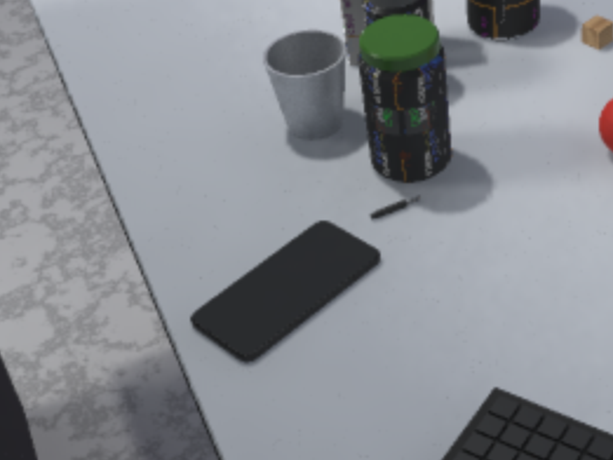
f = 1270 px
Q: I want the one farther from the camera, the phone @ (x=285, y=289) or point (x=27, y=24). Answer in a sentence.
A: Looking at the phone @ (x=285, y=289) and point (x=27, y=24), the one further back is point (x=27, y=24).
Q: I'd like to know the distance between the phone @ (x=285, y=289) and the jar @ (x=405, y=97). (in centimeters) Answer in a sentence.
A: The distance of the phone @ (x=285, y=289) from the jar @ (x=405, y=97) is about 18.9 cm.
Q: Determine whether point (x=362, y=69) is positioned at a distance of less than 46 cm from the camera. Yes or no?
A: no
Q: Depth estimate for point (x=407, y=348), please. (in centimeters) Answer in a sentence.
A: The distance from the camera to point (x=407, y=348) is 97.3 cm.
